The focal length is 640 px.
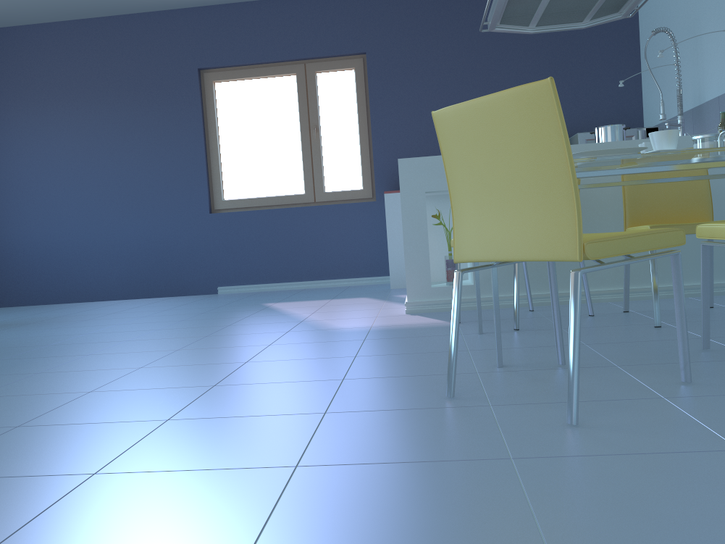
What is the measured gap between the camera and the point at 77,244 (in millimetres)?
5783

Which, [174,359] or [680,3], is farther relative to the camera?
[680,3]

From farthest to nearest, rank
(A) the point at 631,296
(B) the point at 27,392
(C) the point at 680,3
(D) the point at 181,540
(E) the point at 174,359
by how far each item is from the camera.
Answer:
(C) the point at 680,3
(A) the point at 631,296
(E) the point at 174,359
(B) the point at 27,392
(D) the point at 181,540

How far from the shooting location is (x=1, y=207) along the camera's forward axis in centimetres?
583

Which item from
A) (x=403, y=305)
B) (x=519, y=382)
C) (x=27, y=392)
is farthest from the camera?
(x=403, y=305)

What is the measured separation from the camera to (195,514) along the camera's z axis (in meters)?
1.00

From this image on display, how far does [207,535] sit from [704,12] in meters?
4.44

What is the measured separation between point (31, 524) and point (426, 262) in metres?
2.50

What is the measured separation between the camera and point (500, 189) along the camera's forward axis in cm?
142

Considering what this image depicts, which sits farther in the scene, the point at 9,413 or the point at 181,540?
the point at 9,413

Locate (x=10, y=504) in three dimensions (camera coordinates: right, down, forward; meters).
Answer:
(-0.60, 0.39, 1.09)

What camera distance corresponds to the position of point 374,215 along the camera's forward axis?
5.52 m

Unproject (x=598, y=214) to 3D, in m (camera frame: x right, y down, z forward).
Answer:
(1.19, -0.29, 3.22)

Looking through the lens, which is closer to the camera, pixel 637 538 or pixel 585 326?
pixel 637 538

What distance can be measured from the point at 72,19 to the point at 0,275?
2.39 m

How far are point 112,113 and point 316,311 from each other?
3.20 meters

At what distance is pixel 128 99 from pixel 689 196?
4691mm

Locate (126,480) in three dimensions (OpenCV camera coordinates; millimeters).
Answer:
(-429, 379, 1169)

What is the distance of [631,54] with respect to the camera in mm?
5250

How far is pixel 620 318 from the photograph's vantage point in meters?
2.67

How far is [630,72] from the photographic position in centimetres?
526

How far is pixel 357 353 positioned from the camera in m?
2.30

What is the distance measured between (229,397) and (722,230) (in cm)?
143
